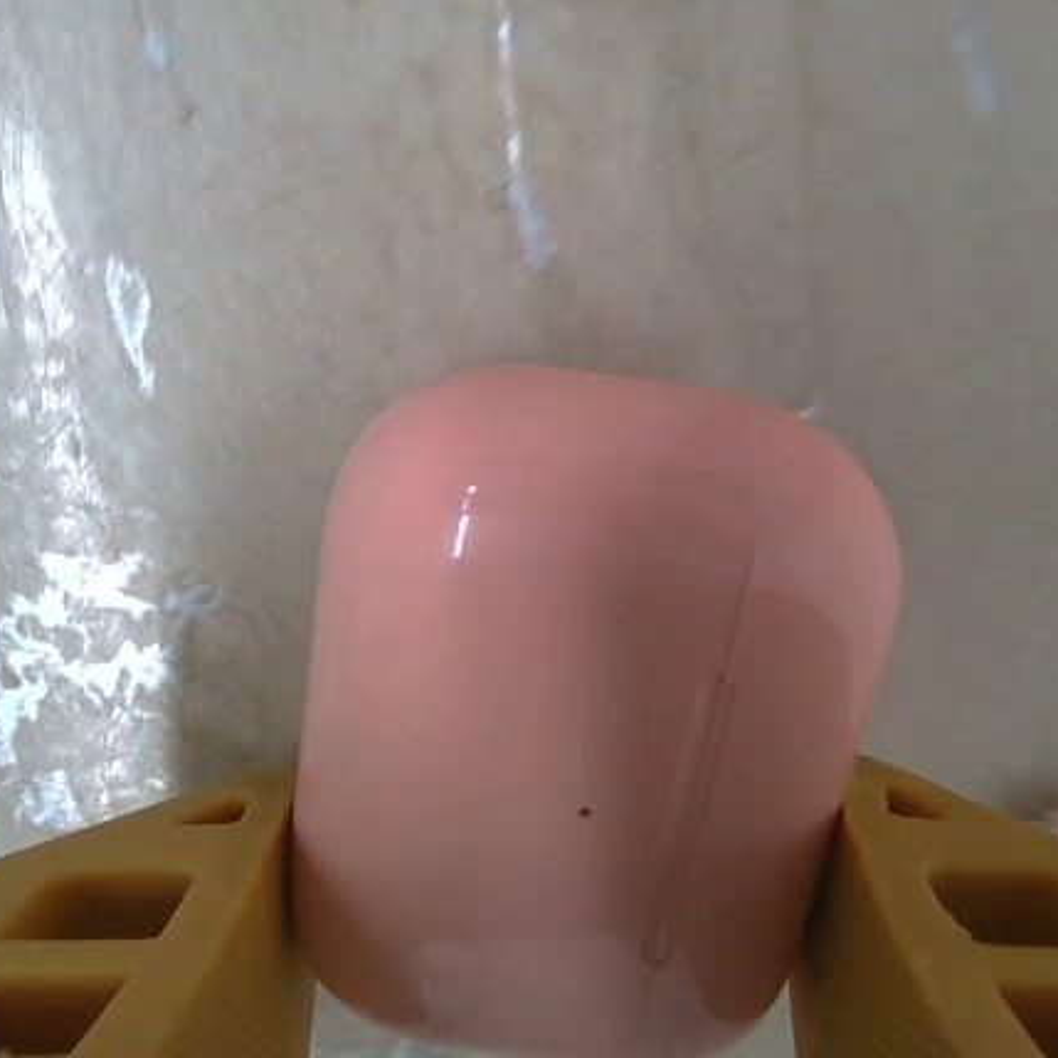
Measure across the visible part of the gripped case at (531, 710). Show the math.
True span ≈ 4.3 cm
Edge pixels: (309, 675), (855, 761)
Apparent span = √((855 - 309)² + (761 - 675)²) = 553 px
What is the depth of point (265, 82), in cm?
8.8
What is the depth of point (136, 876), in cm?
7.2
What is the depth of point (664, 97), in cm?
9.3
